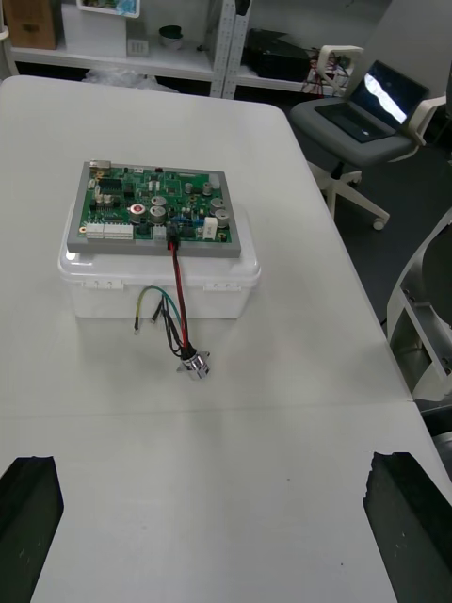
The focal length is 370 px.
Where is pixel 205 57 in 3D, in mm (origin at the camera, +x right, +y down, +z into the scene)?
(-121, -1727, 2598)

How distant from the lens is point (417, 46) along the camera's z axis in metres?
1.509

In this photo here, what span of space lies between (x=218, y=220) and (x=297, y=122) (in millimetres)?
1424

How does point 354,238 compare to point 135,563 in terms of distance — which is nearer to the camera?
point 135,563

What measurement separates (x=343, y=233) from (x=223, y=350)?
1506 millimetres

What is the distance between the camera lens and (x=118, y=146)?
2.609ft

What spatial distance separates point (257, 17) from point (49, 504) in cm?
323.0

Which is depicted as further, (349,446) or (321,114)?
(321,114)

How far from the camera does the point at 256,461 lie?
43.5 cm

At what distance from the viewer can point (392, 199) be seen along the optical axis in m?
2.131

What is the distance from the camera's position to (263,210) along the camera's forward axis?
2.439 feet

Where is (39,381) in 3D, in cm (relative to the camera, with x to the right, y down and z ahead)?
(-22.5, 9.9, 44.9)

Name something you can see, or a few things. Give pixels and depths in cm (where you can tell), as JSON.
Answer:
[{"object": "green circuit board", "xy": [152, 209], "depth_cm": 43.1}, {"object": "small black plug", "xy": [173, 242], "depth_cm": 41.1}, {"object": "wire harness", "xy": [175, 310]}]

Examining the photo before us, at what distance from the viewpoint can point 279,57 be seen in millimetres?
2456

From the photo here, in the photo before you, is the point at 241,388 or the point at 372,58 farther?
the point at 372,58

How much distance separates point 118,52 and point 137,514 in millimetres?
2688

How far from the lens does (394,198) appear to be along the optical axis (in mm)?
2136

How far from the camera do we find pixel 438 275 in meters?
0.427
